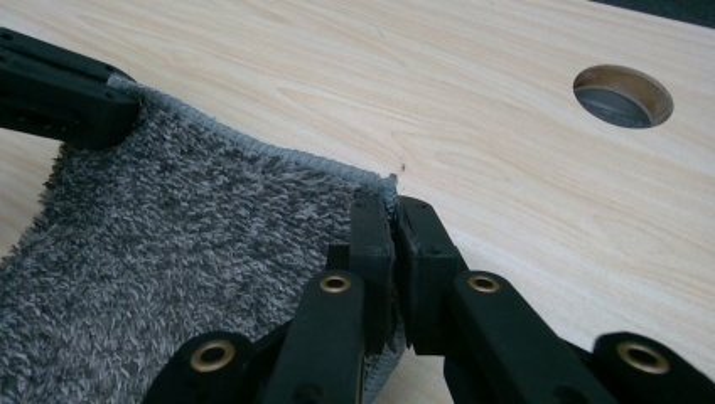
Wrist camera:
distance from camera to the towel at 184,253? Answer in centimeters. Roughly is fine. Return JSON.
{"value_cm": 12}
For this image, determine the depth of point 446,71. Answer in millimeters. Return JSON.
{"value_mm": 216}
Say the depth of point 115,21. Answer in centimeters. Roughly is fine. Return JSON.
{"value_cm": 26}
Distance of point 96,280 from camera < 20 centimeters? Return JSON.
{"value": true}
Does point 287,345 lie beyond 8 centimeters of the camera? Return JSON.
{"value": false}
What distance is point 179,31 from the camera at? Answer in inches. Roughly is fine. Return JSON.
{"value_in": 10}
